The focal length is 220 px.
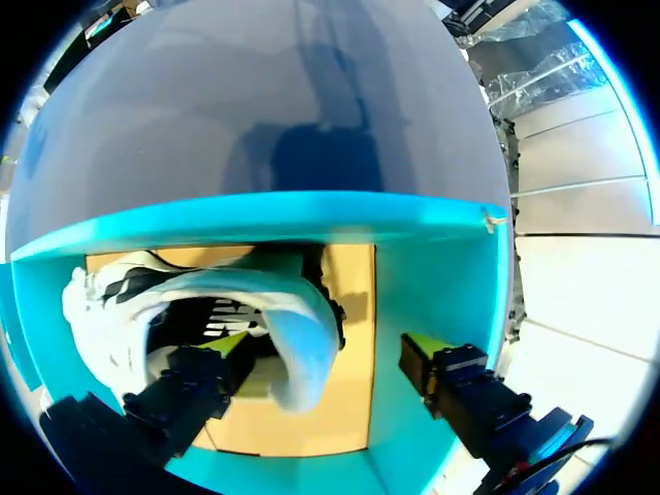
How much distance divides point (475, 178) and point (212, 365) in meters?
0.31

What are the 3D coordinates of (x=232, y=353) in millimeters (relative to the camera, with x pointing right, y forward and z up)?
(-42, 81, -44)

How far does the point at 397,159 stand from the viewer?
203mm

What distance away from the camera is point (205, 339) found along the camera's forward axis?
13.8 cm

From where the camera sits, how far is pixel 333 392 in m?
0.20

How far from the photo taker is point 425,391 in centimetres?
6.9

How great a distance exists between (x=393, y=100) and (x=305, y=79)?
0.10 metres

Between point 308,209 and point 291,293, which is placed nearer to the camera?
point 308,209

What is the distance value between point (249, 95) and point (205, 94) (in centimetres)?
5.6

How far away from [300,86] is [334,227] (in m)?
0.21

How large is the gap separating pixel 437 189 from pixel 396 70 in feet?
0.56

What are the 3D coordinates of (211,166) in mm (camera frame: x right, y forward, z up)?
(-111, 175, 82)

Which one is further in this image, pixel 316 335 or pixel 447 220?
pixel 316 335

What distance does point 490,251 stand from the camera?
0.220 ft

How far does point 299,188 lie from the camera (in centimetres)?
18.9

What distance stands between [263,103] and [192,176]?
0.10 m

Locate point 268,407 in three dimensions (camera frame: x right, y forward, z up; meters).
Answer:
(-0.066, 0.188, -0.170)

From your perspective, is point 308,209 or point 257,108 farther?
point 257,108

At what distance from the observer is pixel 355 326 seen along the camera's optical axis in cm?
19.8

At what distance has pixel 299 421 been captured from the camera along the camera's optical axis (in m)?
0.19

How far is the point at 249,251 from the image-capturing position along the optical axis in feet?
0.58

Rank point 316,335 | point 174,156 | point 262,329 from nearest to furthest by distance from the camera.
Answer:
point 316,335
point 262,329
point 174,156

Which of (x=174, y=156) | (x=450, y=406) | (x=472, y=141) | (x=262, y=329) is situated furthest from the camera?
(x=472, y=141)
